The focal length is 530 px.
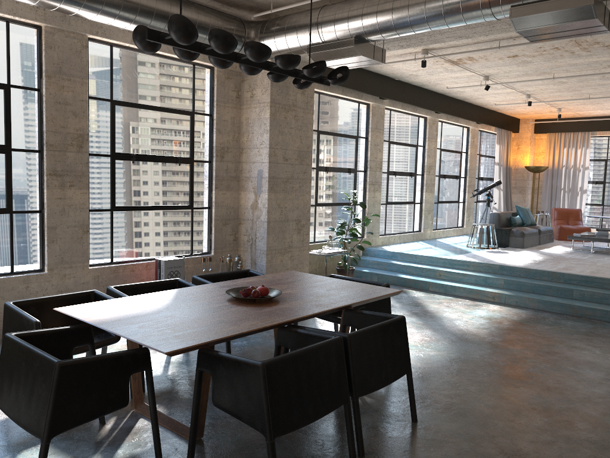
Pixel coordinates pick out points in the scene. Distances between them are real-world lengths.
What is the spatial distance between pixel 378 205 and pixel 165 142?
16.1 feet

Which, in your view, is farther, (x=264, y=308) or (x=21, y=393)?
(x=264, y=308)

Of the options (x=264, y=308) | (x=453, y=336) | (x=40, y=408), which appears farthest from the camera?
(x=453, y=336)

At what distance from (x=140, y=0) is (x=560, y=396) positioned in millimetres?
5312

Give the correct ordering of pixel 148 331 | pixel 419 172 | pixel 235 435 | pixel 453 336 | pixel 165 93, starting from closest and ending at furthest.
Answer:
pixel 148 331 < pixel 235 435 < pixel 453 336 < pixel 165 93 < pixel 419 172

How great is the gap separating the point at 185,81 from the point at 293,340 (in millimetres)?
4489

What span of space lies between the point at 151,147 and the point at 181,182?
625 millimetres

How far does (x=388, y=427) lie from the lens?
11.9 ft

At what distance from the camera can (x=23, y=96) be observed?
5323mm

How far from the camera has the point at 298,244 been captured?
773cm

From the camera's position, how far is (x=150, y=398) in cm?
304

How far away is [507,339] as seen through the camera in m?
5.82

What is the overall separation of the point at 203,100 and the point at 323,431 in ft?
15.9

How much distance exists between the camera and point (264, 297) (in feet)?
13.4

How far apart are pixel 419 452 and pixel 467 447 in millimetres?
340

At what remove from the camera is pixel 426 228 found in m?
11.9

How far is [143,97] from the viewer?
20.8 feet

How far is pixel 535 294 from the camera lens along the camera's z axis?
760cm

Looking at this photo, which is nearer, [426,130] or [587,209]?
[426,130]

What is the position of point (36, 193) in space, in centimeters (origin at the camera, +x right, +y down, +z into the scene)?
(-280, -37, 549)

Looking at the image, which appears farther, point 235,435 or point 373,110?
point 373,110

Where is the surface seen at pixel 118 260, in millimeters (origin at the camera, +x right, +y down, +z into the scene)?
(-2215, 371, 6266)

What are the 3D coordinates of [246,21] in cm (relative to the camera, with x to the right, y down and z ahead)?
(-72, -254, 648)
